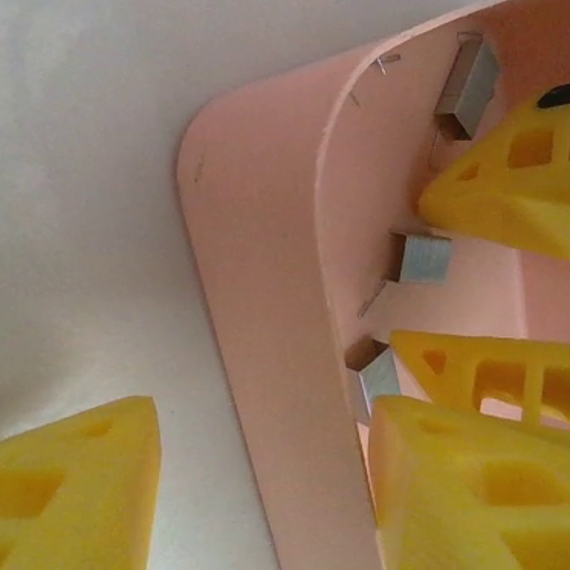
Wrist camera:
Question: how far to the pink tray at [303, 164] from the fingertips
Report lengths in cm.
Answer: roughly 4.4 cm

